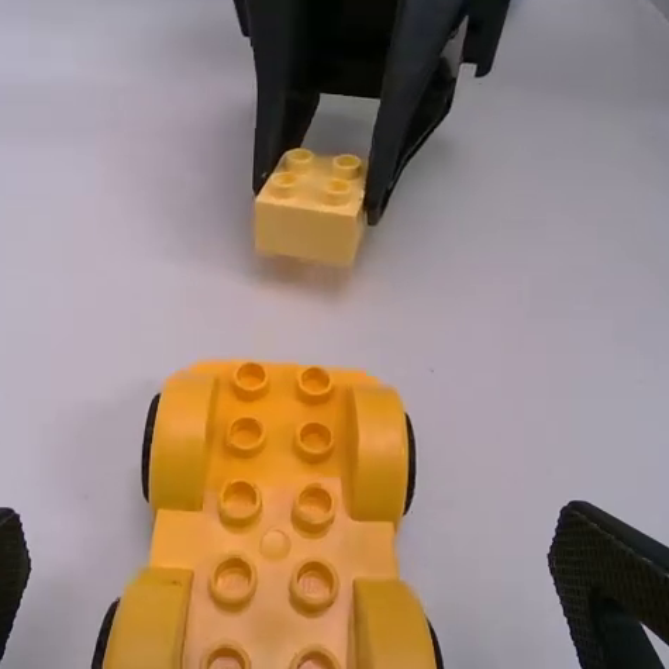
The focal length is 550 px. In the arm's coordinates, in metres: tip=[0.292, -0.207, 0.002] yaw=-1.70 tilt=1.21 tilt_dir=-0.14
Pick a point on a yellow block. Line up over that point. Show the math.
Yellow block: at (309, 207)
Spot straight below the gripper: (288, 578)
Offset right in the image: about 0.006 m
Offset up in the image: about 0.106 m
Image right, in the arm's axes = (cos(yaw), sin(yaw)) = (cos(-1.70), sin(-1.70)) = (-0.129, -0.992)
Image up, in the arm's axes = (-sin(yaw), cos(yaw)) = (0.992, -0.129)
Move = offset right * image right + offset up * image up = 0.006 * (-0.129, -0.992) + 0.106 * (0.992, -0.129) = (0.104, -0.020) m
Target = tip + move = (0.292, -0.207) + (0.104, -0.020) = (0.396, -0.227) m
Distance to move = sqrt(0.104^2 + (-0.020)^2) = 0.106 m
Lined up before the move (within 0.02 m)? 0.106 >= 0.02, so no
